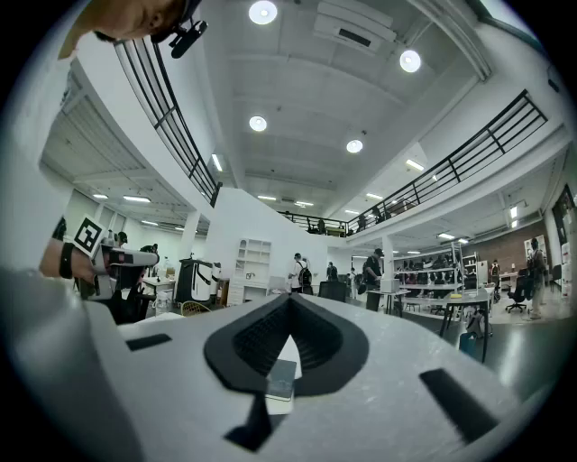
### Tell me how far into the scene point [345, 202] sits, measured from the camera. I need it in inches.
269.2 inches

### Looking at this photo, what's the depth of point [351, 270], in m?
6.363 meters

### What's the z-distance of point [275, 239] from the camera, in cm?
421.2 centimeters

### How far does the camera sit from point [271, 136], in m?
4.796 meters

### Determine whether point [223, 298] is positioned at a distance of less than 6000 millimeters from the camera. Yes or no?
Yes

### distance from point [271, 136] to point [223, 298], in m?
5.751 meters

